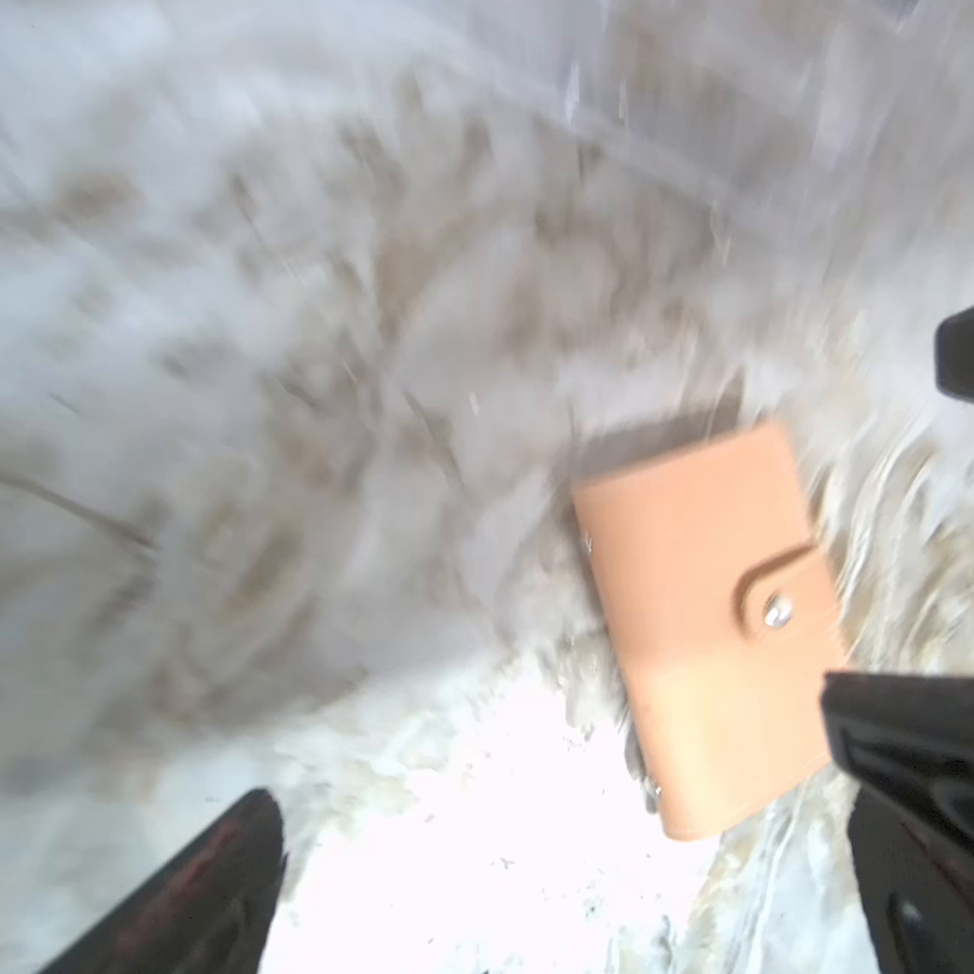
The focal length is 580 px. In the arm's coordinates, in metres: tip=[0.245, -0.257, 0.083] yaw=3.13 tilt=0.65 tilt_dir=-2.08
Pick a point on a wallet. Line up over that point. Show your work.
Wallet: at (709, 565)
Spot straight below the gripper: (473, 699)
Offset right in the image ≈ 0.064 m
Offset up in the image ≈ 0.036 m
Image right, in the arm's axes = (cos(yaw), sin(yaw)) = (cos(3.13), sin(3.13)) = (-1.000, 0.012)
Image up, in the arm's axes = (-sin(yaw), cos(yaw)) = (-0.012, -1.000)
Move = offset right × image right + offset up × image up = 0.064 × (-1.000, 0.012) + 0.036 × (-0.012, -1.000) = (-0.064, -0.035) m
Goal = tip + move = (0.245, -0.257) + (-0.064, -0.035) = (0.181, -0.292) m
Distance to move = √((-0.064)² + (-0.035)²) = 0.073 m
Already lined up (within 0.02 m)? 0.073 ≥ 0.02, so no
